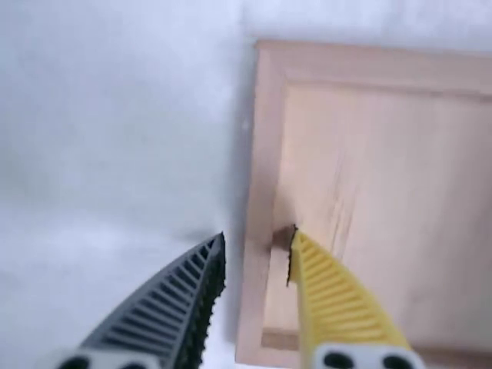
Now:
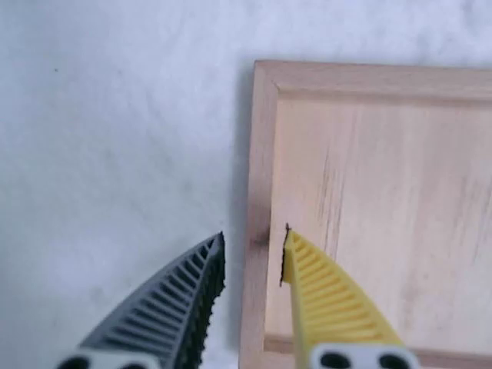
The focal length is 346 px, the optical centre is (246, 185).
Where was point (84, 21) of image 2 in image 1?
out of view
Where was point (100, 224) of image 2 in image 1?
[6, 204]
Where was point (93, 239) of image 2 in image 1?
[0, 220]
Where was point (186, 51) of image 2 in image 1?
out of view
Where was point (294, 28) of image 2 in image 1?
out of view
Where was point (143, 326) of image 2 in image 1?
on the gripper
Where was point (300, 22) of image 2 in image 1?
out of view
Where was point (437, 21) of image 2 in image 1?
out of view
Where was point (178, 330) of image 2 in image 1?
on the gripper
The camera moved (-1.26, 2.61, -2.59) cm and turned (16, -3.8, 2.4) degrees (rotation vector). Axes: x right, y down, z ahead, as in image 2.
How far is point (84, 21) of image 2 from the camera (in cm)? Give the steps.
In image 1: out of view, so can't triangulate
Estimated depth: about 13.0 cm
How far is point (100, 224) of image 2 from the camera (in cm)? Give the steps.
In image 1: (6, 204)
Lens distortion: small
With the camera's turn undone = (6, 204) rotated by (-16, 3.8, -2.4) degrees = (29, 312)
Shift in y = 312 - 224 = 88 px
Pixels from centre = 312 - 185 = 127 px
Depth = (focal length * move down - pixels from centre * move ahead) / shift = (346 * 2.61 - 127 * (-2.59)) / 88 = (903.06 - (-328.93)) / 88 = 1231.99 / 88 = 14.0 cm
